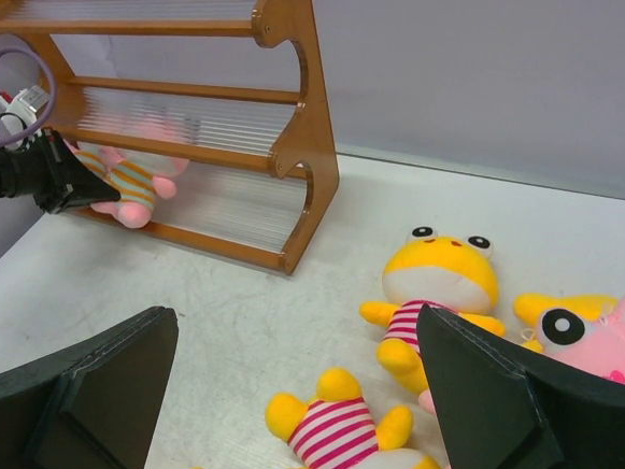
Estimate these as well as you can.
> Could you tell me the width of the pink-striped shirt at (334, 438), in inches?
3.0 in
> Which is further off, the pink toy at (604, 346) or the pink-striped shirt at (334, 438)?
the pink-striped shirt
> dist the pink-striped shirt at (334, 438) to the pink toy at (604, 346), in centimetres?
22.0 cm
